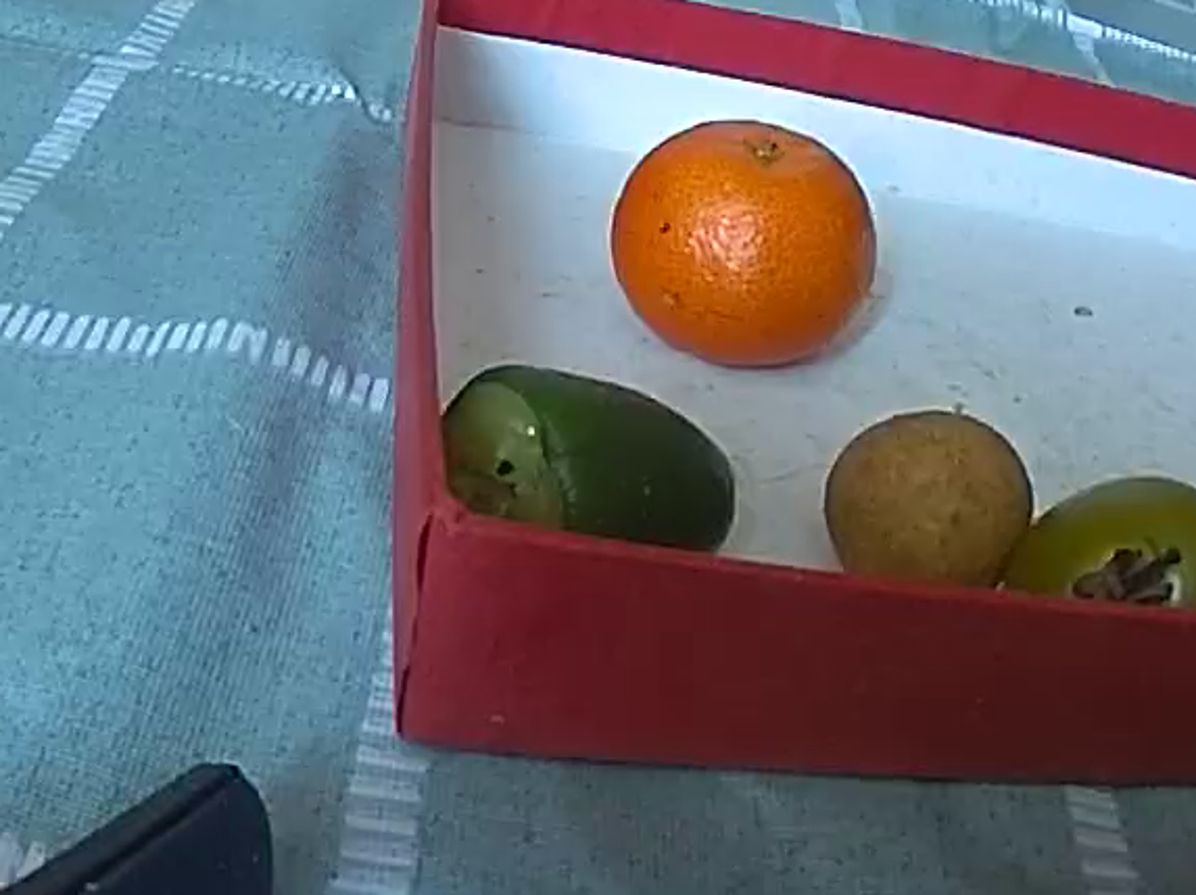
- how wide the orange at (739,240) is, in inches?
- about 1.7 inches
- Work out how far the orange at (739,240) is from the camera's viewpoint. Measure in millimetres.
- about 245 millimetres
